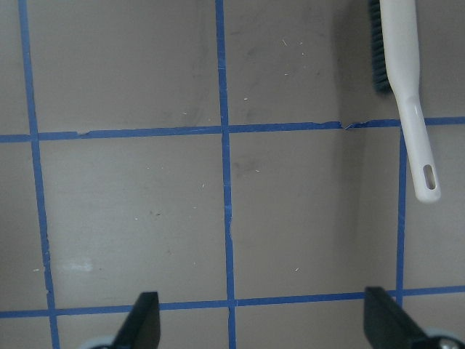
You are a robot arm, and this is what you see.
Is the fingertip distance to the brush handle at (397, 12) shorter than 200 millimetres? Answer in JSON.
Answer:
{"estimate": false}
